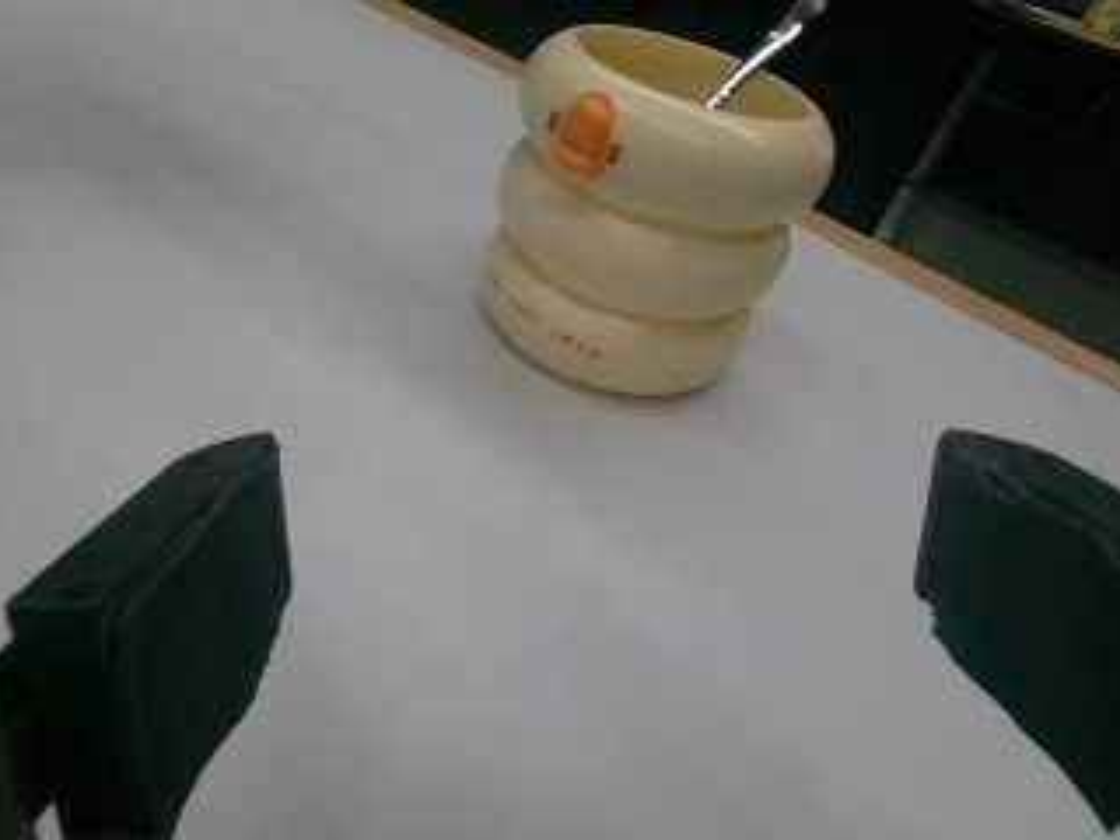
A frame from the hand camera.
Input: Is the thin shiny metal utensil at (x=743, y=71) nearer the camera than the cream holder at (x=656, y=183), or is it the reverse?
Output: The cream holder.
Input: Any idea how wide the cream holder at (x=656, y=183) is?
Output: Approximately 93 millimeters.
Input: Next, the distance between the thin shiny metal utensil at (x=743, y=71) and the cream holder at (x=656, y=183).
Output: Approximately 70 millimeters.
